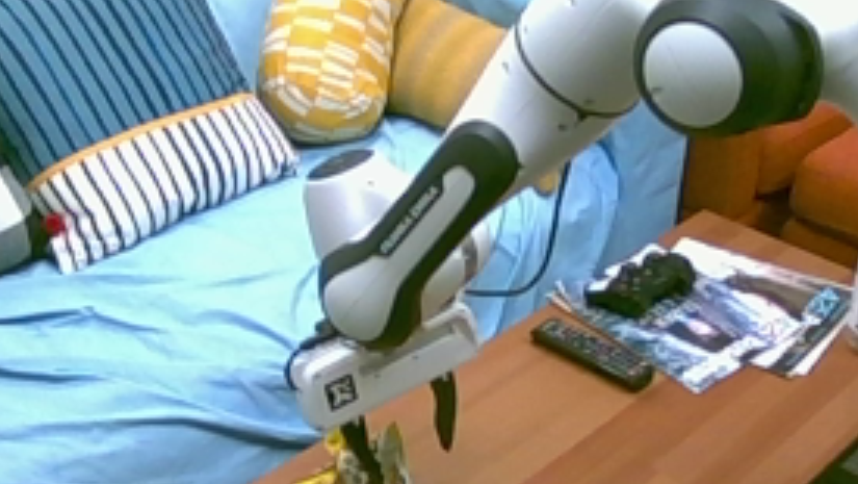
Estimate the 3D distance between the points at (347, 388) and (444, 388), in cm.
11.9
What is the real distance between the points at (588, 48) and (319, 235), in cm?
36.1
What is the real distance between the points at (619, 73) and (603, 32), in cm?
3.4
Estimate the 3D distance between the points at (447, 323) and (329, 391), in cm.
14.2
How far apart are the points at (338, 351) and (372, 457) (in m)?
0.132
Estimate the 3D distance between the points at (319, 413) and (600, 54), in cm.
48.9
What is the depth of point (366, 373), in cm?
122.6
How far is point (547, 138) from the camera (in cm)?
93.8
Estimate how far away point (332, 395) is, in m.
1.210
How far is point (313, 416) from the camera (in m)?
1.208
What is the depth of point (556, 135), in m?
0.937
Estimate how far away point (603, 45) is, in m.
0.878
